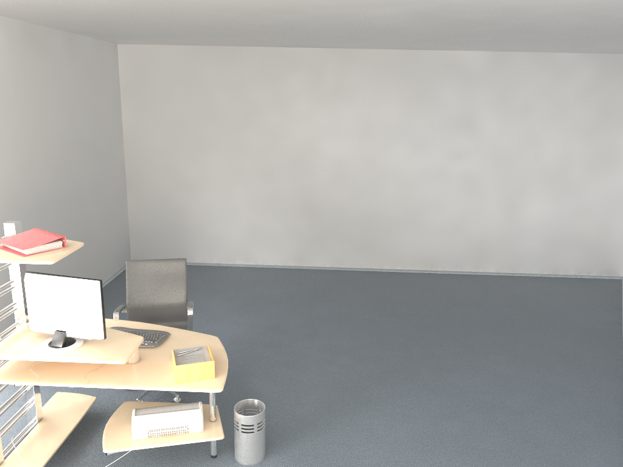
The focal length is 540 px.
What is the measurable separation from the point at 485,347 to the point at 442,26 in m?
3.06

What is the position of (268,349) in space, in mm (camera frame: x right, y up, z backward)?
(-415, -1122, -5224)

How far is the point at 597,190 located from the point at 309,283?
4.09m

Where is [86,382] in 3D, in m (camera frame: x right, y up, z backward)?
(-1.32, -0.87, -3.16)

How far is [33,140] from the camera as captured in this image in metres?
5.14

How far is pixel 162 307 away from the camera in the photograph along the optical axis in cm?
443

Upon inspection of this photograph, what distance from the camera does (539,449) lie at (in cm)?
382

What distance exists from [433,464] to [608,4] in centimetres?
320

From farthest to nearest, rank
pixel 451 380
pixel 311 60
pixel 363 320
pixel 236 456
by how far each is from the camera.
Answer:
pixel 311 60, pixel 363 320, pixel 451 380, pixel 236 456

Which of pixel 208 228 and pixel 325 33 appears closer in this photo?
pixel 325 33

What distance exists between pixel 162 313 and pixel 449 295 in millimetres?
3756

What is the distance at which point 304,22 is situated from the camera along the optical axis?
4602 millimetres

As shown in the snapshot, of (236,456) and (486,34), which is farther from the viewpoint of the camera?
(486,34)

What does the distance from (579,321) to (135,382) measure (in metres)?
4.97

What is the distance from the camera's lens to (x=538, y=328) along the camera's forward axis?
5.84 meters

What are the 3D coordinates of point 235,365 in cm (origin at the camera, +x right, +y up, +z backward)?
(-69, -120, -490)

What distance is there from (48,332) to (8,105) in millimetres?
2489

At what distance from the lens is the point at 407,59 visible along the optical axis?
6.96 m

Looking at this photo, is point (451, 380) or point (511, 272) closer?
point (451, 380)

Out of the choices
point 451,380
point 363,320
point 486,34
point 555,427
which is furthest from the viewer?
point 363,320

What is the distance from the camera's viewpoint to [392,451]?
3.75 meters

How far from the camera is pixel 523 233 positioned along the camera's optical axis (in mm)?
7461

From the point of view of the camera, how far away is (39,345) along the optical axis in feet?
10.7
